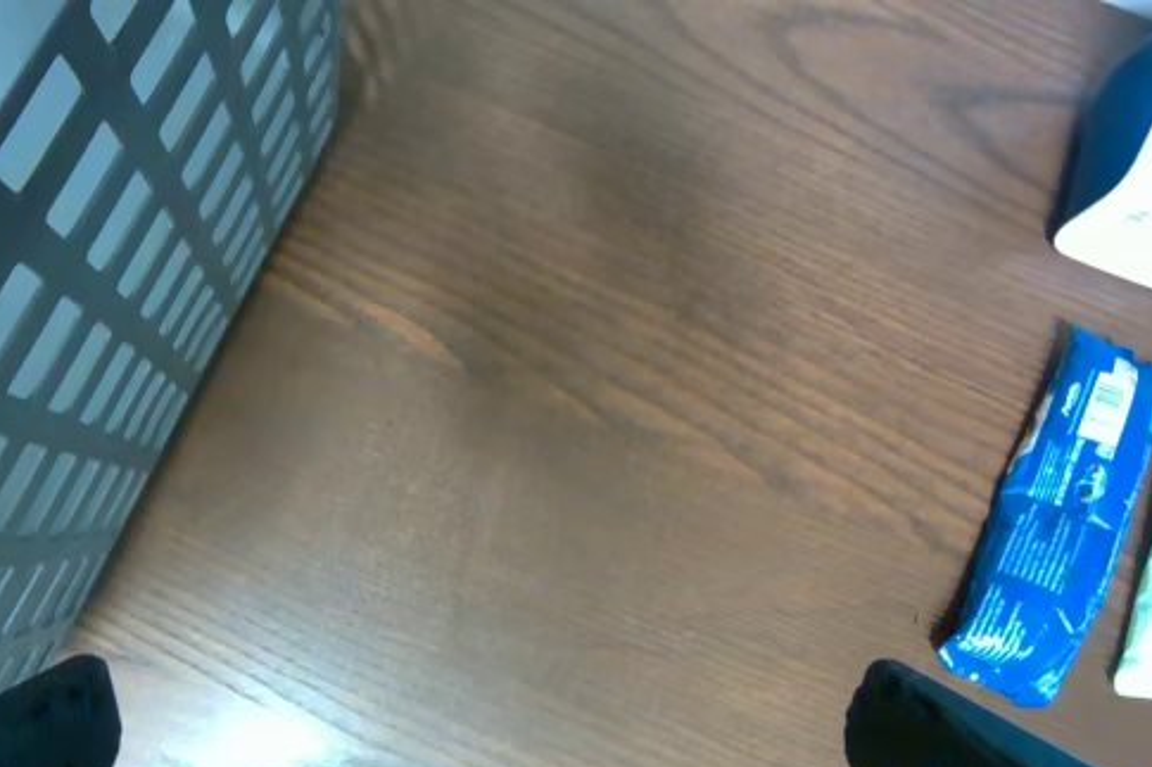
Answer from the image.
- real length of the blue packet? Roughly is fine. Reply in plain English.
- Measured along its longest side, the blue packet is about 7 inches.
